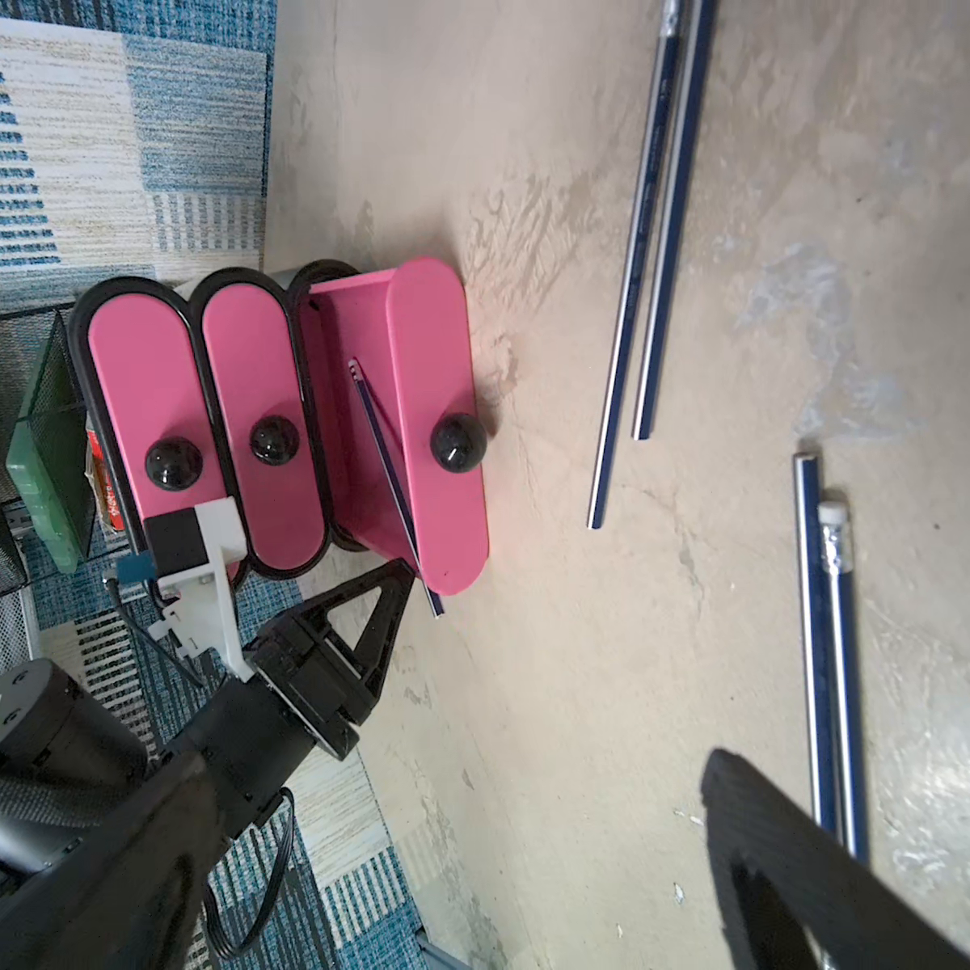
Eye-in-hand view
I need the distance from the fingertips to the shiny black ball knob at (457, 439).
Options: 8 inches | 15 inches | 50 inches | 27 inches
8 inches
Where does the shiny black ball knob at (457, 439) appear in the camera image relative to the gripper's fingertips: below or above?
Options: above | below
above
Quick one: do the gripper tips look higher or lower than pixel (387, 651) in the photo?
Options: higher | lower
lower
